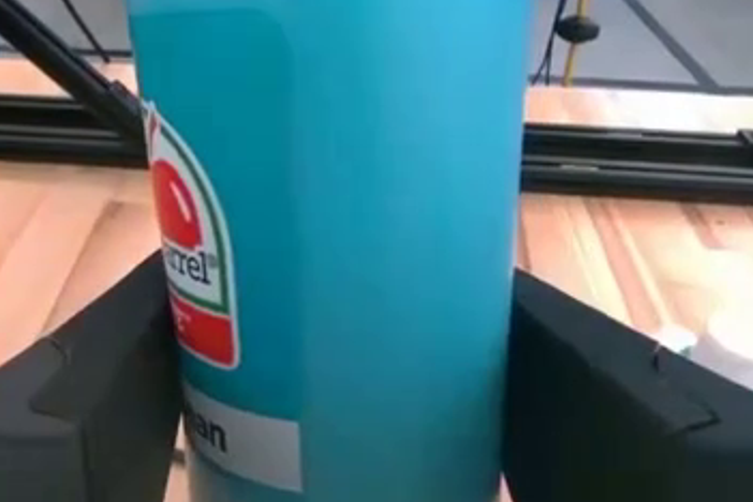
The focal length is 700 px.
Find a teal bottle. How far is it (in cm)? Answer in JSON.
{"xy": [325, 185], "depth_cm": 6.9}
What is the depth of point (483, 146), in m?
0.073
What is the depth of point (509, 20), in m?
0.072
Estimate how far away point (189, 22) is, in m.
0.069
